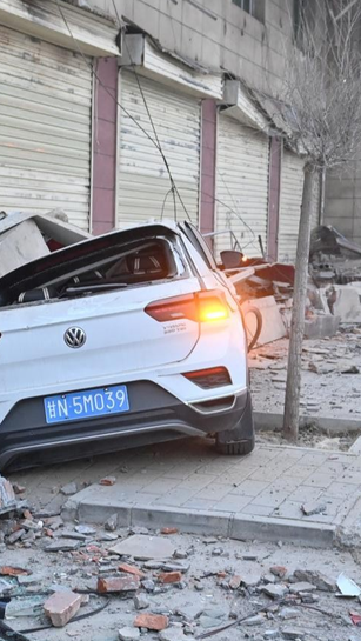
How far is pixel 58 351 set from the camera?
606 centimetres

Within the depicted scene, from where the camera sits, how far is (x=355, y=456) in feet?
22.8

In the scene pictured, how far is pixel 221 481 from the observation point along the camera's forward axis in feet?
20.8

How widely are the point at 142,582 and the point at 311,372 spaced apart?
21.6 ft

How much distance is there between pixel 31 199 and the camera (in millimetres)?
12111

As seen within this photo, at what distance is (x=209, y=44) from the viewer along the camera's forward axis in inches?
697

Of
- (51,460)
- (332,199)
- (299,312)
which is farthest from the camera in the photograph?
(332,199)

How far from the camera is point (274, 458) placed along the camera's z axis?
6.90 metres

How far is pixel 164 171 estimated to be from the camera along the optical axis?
16.0 meters

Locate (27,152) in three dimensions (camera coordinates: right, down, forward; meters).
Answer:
(-1.85, -2.03, 12.05)

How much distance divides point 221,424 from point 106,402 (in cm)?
76

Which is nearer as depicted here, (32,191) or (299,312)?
(299,312)

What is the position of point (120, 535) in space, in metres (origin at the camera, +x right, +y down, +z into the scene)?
(-0.35, 1.24, 5.56)

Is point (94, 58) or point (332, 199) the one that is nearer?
point (94, 58)

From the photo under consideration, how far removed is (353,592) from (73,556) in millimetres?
1531

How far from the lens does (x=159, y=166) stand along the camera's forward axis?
51.9 ft

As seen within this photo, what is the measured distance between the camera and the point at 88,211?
1363cm

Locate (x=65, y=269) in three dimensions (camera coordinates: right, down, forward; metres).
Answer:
(-0.80, -0.35, 6.82)

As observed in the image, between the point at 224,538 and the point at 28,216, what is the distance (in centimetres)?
442

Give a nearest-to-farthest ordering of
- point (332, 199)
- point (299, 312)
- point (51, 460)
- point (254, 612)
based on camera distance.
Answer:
point (254, 612)
point (51, 460)
point (299, 312)
point (332, 199)

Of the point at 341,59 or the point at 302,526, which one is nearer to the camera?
the point at 302,526

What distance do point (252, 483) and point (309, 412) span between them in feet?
8.31

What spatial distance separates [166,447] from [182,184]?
10.3 metres
